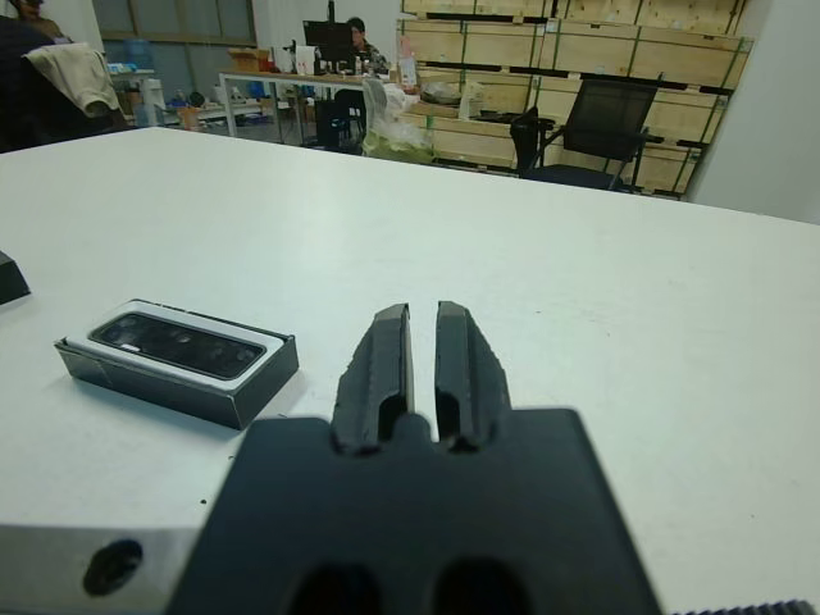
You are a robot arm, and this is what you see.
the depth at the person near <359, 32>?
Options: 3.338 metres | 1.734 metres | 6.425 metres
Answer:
3.338 metres
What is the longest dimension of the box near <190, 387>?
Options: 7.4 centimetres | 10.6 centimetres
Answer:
10.6 centimetres
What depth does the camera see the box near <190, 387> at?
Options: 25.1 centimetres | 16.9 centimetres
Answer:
16.9 centimetres
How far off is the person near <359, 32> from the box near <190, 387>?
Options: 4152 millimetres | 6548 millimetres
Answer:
4152 millimetres
